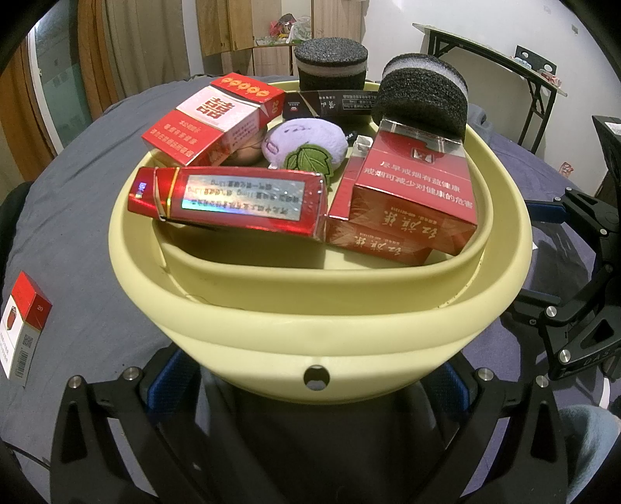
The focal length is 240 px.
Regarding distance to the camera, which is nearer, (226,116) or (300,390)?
(300,390)

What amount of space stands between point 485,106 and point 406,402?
225.8cm

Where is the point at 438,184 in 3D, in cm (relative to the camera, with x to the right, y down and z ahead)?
(5.0, -3.1, 7.8)

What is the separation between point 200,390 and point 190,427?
0.018 m

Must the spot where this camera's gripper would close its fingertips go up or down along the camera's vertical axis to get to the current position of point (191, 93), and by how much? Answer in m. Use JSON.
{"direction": "up", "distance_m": 0.353}

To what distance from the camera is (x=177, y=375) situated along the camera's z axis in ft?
0.241

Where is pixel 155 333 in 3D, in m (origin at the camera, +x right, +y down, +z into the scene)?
(-0.079, 0.035, 0.104)

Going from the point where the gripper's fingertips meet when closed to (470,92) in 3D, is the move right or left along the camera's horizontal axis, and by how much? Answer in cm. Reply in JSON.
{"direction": "right", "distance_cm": 129.5}

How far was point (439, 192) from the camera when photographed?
0.252ft

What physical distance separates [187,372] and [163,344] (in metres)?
0.034

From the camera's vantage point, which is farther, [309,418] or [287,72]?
[287,72]

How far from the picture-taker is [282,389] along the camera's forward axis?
6.0cm

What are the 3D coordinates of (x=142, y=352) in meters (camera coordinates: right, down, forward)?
(-0.086, 0.045, 0.097)

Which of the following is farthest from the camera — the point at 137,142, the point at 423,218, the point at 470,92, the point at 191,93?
the point at 470,92

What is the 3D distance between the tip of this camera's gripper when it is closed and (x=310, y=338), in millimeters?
78

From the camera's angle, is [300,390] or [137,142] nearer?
[300,390]

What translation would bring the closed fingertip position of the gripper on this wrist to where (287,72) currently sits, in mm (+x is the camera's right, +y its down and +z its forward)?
(-137, -1322, 1079)

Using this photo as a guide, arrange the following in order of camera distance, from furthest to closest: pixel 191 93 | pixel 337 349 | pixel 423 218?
pixel 191 93
pixel 423 218
pixel 337 349

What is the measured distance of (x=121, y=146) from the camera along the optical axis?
22.7 centimetres

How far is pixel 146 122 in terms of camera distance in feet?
0.859

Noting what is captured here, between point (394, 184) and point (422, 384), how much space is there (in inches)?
3.07

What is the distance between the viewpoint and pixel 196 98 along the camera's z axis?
0.327 ft

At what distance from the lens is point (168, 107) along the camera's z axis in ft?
0.942

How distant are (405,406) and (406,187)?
0.085 meters

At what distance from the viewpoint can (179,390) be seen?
0.072 metres

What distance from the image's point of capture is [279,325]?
0.055m

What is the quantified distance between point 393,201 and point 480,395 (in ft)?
0.246
